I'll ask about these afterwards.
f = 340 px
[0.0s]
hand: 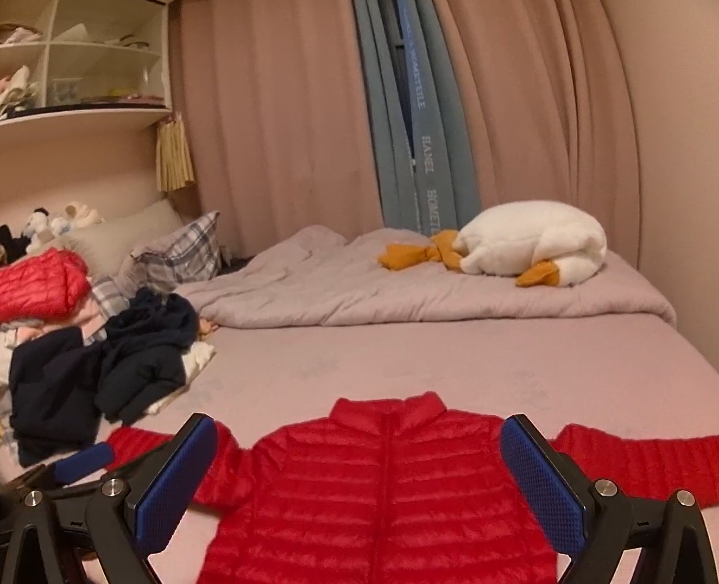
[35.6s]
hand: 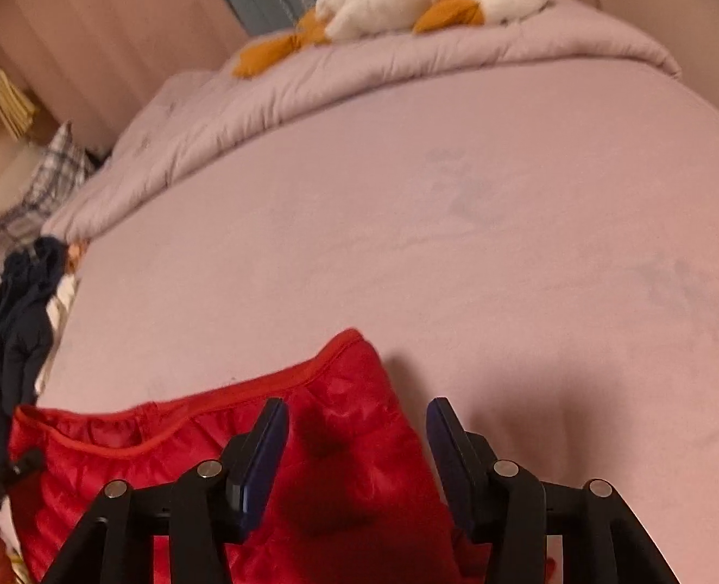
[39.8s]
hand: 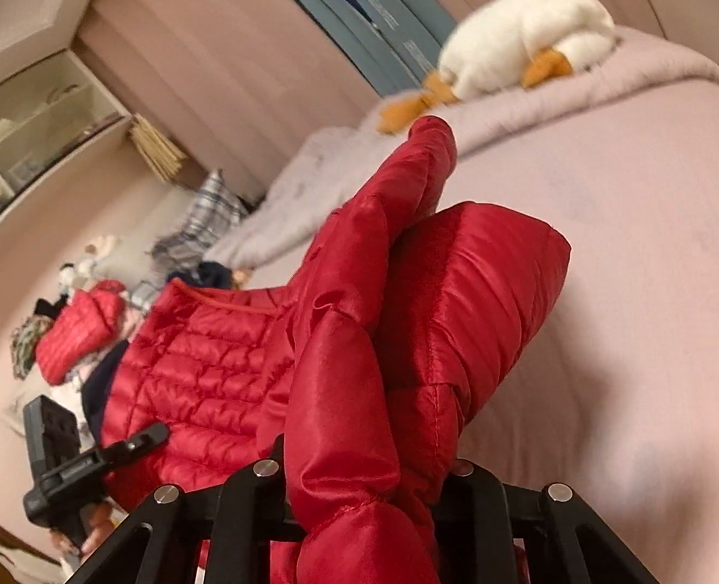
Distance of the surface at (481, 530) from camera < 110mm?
yes

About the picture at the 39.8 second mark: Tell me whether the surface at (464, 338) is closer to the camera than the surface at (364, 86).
yes

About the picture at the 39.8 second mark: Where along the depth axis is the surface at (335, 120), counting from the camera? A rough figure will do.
1376mm

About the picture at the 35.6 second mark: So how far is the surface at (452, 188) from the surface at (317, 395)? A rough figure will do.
229mm

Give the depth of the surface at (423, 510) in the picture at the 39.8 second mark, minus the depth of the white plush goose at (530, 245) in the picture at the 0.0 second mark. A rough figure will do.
-767mm

